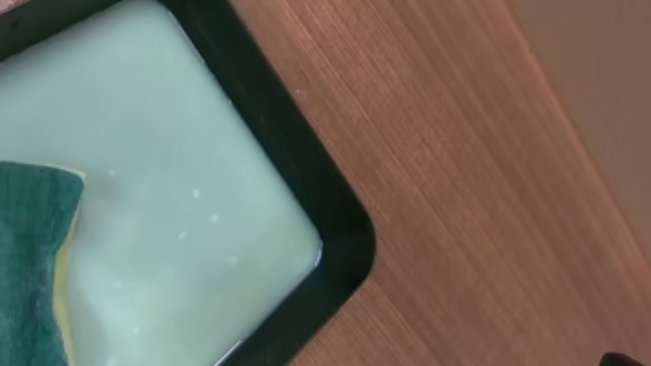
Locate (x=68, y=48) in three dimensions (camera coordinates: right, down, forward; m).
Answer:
(-0.119, -0.062, 0.267)

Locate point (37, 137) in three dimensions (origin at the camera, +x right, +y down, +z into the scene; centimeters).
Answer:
(-12.7, -2.0, 25.3)

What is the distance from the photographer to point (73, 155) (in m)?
0.261

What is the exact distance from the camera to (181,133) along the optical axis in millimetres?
292

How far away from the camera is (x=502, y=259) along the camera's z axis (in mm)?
417

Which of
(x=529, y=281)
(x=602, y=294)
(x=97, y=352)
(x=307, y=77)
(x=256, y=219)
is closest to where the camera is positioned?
(x=97, y=352)

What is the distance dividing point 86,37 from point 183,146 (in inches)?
2.69

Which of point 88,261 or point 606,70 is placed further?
point 606,70

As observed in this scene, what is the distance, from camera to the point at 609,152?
48.3 centimetres

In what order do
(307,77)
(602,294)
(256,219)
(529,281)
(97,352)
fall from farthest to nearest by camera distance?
1. (602,294)
2. (529,281)
3. (307,77)
4. (256,219)
5. (97,352)

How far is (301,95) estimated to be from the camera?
0.343 m

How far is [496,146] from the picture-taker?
433 mm

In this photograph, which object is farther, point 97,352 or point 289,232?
point 289,232

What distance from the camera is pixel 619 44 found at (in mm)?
425

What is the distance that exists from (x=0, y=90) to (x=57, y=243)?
0.242 ft

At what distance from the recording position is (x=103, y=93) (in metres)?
0.273

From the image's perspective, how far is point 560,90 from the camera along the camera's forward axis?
0.477m

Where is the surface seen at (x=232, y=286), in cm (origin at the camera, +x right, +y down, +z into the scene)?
(-4.7, 5.2, 29.4)

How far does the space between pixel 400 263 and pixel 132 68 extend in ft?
0.631

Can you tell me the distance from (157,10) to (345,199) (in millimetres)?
135

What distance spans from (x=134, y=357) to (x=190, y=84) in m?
0.135

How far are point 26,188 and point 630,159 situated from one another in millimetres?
435

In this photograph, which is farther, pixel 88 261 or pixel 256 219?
pixel 256 219
